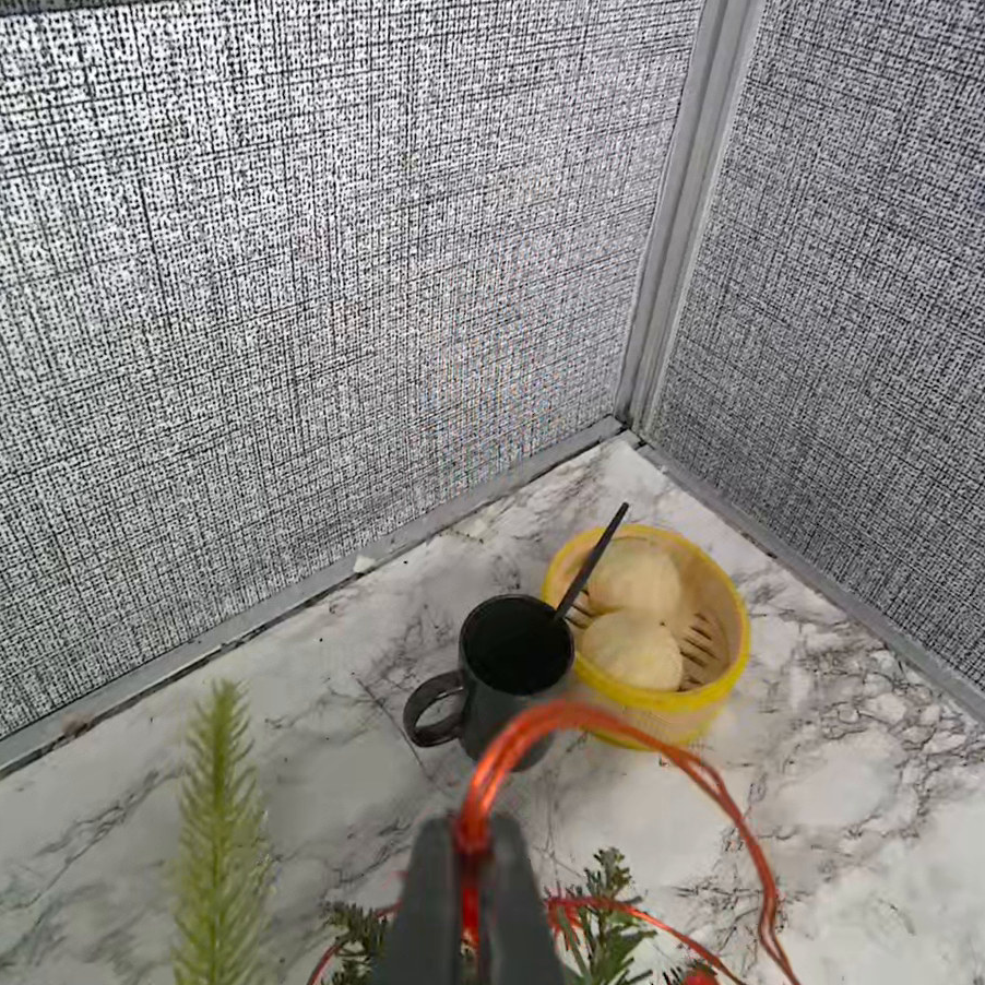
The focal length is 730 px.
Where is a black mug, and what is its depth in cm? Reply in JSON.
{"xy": [517, 641], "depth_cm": 54.0}
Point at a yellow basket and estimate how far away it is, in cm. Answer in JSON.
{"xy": [669, 714], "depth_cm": 52.0}
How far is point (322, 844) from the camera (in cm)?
49.0
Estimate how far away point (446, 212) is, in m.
0.580
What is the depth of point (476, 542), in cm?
68.9
